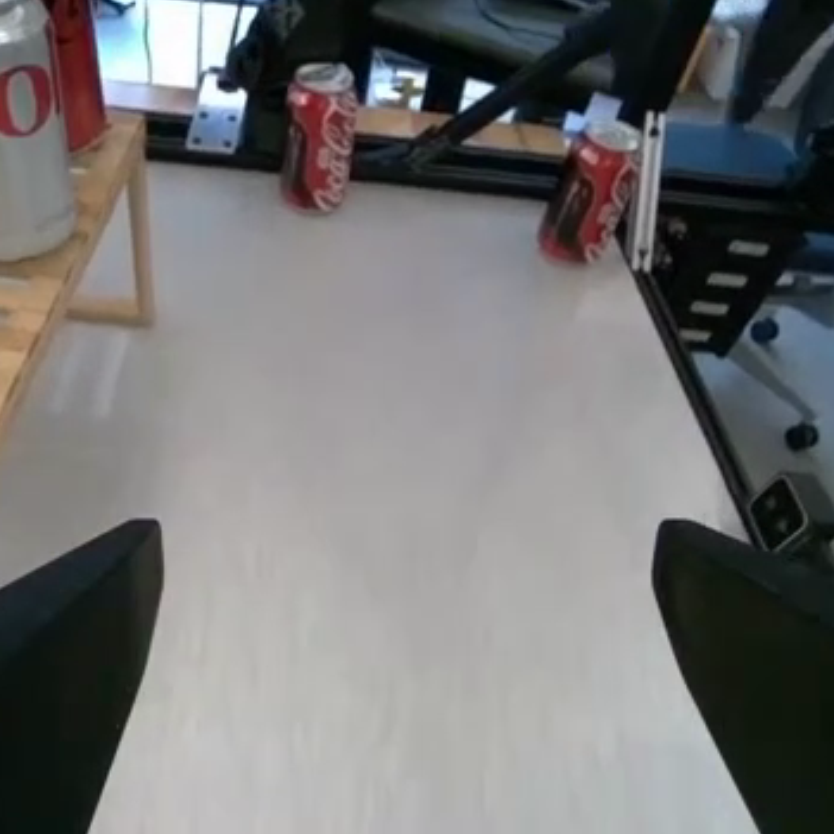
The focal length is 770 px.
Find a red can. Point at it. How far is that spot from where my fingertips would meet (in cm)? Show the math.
Where the fingertips would meet: pixel (403, 550), depth ≈ 11.0 cm
Red can: pixel (588, 207), depth ≈ 68.9 cm
Ahead = object depth - fingertip depth = 68.9 - 11.0 = 57.9 cm
Right of the fingertips ≈ 22.0 cm
Down from the fingertips ≈ -20.6 cm
Straight-line distance = √(ahead² + right² + down²) = √(57.9² + 22.0² + (-20.6)²) = 65.3 cm
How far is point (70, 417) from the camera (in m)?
0.538
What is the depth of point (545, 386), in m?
0.619
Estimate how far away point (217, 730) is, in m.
0.407
